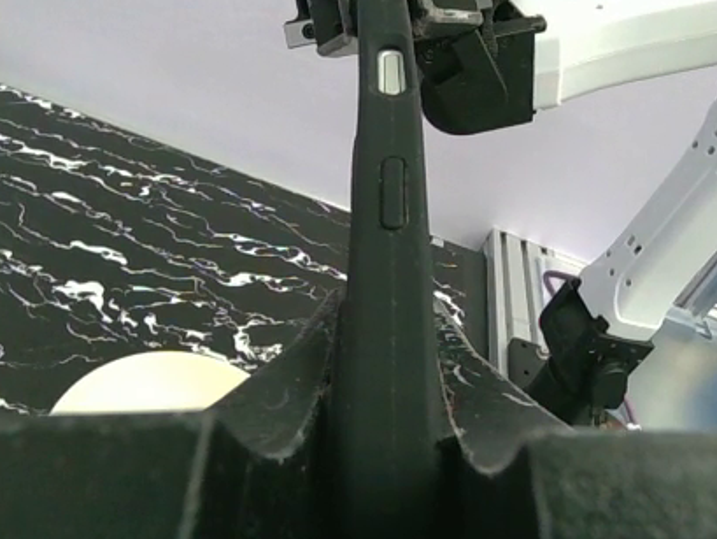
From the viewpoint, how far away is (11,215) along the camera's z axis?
63.4 centimetres

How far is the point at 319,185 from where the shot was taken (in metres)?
0.84

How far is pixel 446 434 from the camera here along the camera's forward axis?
0.247 ft

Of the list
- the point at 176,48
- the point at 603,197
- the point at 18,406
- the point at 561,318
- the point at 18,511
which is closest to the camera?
the point at 18,511

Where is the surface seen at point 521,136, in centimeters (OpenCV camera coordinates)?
(19.9, -16.3, 81.6)

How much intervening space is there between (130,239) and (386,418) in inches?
24.59

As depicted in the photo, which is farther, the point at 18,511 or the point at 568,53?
the point at 568,53

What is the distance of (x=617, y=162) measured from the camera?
2.699 feet

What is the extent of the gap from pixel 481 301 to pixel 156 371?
418mm

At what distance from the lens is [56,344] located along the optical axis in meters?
0.55

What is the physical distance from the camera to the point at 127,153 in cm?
76.1

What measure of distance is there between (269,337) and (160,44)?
1.322 ft

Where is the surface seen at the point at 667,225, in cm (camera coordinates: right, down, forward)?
(23.0, -3.3, 49.4)

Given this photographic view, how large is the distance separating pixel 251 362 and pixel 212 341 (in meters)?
0.04

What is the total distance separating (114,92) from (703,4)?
698 millimetres

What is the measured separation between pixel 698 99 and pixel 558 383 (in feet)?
1.35

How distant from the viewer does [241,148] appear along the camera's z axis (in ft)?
2.80

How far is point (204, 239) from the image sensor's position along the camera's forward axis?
695 mm

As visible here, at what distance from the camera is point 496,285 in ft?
2.63

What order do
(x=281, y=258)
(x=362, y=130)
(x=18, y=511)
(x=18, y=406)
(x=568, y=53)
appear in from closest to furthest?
(x=18, y=511) → (x=362, y=130) → (x=568, y=53) → (x=18, y=406) → (x=281, y=258)

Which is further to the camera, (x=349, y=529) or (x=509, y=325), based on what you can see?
(x=509, y=325)

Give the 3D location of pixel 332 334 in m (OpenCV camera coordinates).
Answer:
(-0.004, 0.011, 0.115)

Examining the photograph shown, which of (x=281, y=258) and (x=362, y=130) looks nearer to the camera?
(x=362, y=130)
